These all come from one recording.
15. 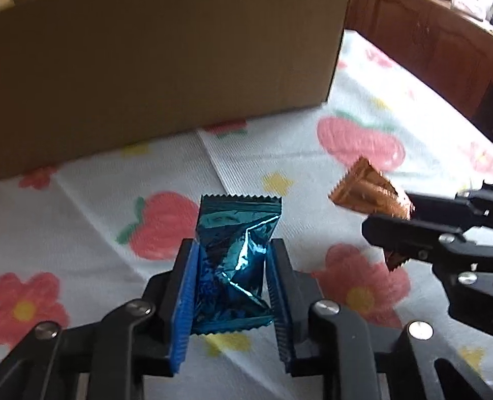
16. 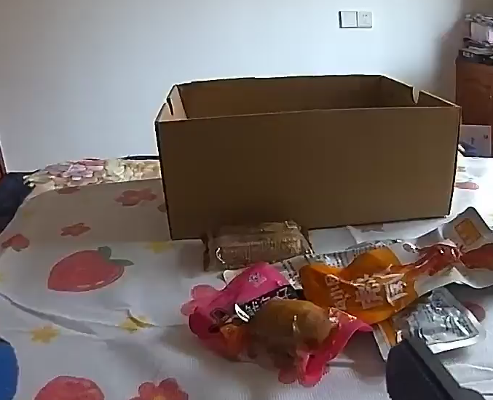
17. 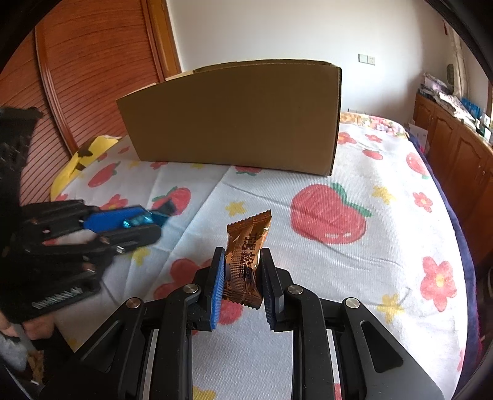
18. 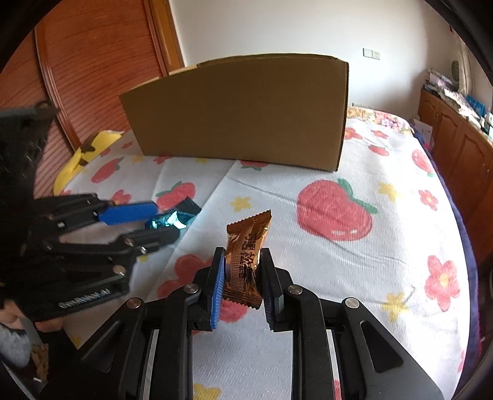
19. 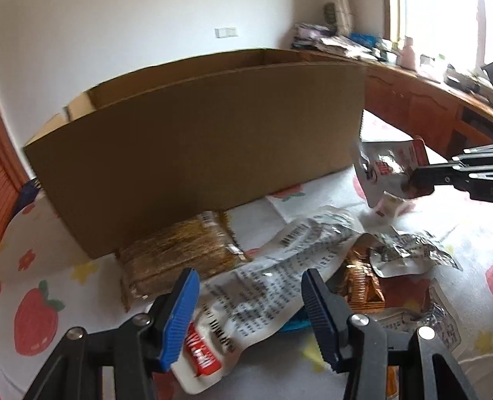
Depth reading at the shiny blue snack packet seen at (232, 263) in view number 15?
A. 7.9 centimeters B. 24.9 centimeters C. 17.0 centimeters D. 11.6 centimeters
D
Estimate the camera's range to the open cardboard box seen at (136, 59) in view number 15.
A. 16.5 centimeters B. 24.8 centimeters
A
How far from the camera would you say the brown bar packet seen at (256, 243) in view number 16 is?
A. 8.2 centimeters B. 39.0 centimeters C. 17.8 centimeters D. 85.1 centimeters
B
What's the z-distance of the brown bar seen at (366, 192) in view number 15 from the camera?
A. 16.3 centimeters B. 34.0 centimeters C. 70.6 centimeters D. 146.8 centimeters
A
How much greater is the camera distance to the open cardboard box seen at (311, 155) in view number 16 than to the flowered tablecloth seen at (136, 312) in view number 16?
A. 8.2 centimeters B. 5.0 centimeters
A
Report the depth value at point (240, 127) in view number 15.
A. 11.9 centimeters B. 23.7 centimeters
B
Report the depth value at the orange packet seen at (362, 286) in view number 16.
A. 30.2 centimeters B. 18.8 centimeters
A
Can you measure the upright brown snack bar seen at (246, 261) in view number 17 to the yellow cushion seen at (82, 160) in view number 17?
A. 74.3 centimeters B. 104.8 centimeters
A
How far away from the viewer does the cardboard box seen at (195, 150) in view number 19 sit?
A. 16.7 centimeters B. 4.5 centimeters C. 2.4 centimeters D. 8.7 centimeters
A
